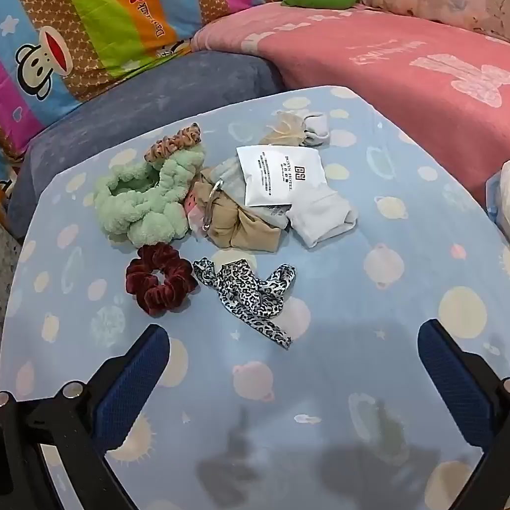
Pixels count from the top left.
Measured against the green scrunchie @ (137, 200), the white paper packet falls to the right in the image.
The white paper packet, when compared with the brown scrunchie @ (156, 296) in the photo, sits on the right.
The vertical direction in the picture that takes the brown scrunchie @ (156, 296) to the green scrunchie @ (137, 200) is up.
